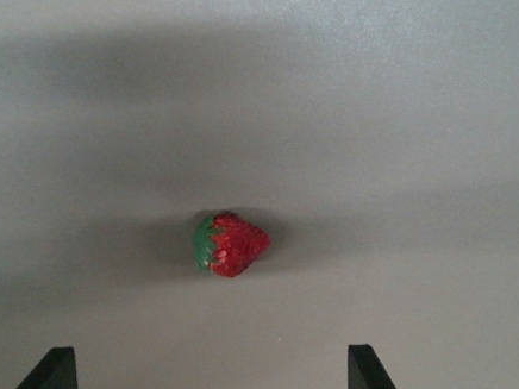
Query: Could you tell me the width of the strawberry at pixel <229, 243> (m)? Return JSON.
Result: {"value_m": 0.033}
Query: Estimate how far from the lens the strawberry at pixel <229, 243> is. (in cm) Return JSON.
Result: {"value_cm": 22.6}
